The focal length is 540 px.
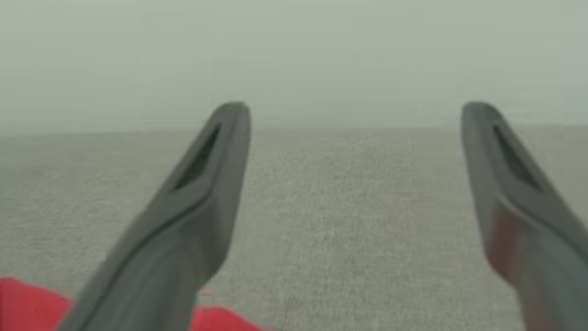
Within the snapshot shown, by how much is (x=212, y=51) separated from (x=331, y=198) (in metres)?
0.378

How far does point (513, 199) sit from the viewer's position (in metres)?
0.080

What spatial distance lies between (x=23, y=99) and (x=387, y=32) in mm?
542

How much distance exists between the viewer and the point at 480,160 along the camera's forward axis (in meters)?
0.091

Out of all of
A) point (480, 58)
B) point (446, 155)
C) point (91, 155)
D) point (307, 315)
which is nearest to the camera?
point (307, 315)

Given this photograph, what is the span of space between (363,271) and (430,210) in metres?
0.071

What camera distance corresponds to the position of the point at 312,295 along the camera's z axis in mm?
310

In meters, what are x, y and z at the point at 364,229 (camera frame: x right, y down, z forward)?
(0.046, 0.040, 0.353)

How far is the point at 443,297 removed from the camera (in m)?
0.295

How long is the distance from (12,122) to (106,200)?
50.4 cm

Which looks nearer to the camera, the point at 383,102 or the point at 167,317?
the point at 167,317

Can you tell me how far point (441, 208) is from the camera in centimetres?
36.1

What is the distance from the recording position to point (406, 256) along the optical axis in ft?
1.067

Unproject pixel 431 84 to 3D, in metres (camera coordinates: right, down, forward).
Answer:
(0.171, -0.102, 0.653)

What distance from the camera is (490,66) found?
24.58 inches

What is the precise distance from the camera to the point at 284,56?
2.230 ft

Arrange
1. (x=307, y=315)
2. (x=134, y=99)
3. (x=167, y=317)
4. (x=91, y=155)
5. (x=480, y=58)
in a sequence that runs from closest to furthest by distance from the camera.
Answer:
(x=167, y=317)
(x=307, y=315)
(x=91, y=155)
(x=480, y=58)
(x=134, y=99)

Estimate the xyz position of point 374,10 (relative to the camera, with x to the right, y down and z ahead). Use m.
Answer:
(0.096, -0.187, 0.623)

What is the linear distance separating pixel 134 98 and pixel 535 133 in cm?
53.7

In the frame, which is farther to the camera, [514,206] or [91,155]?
[91,155]

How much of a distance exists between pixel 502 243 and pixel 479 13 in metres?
0.578

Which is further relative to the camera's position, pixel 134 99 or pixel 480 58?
pixel 134 99

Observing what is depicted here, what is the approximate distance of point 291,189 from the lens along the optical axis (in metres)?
0.409
